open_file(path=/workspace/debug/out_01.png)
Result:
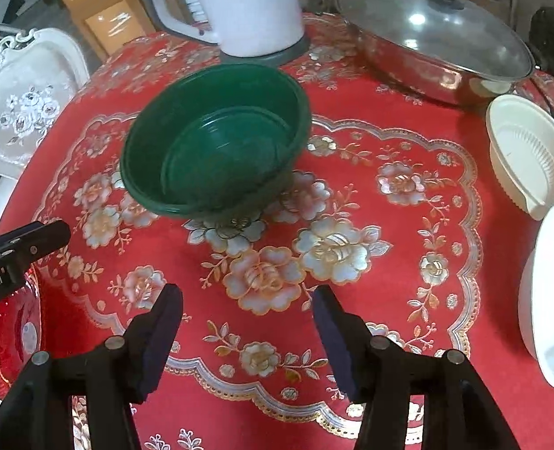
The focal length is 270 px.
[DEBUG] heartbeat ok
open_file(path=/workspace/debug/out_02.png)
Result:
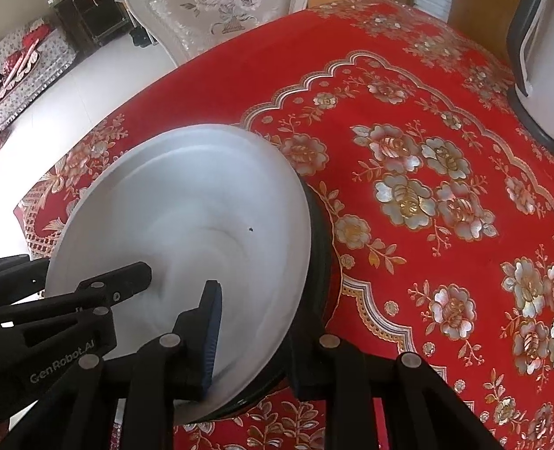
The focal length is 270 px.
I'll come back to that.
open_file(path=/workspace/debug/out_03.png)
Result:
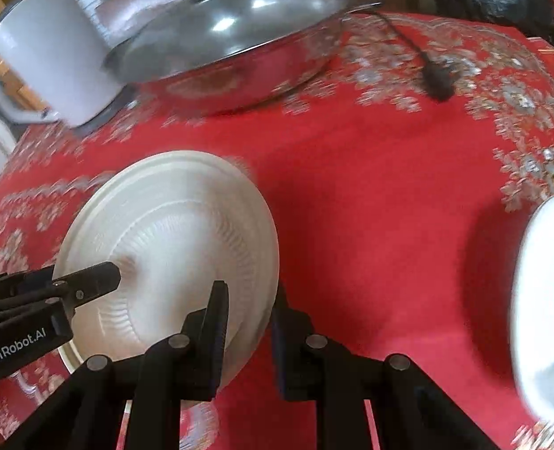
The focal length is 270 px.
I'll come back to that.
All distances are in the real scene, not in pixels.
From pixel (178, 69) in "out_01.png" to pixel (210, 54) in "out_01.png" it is 59 mm.
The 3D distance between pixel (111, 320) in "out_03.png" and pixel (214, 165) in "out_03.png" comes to 122 mm.
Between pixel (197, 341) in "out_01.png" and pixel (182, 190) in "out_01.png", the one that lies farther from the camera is pixel (182, 190) in "out_01.png".
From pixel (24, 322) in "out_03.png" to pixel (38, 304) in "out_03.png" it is 18 mm.
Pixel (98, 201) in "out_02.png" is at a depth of 144 mm.
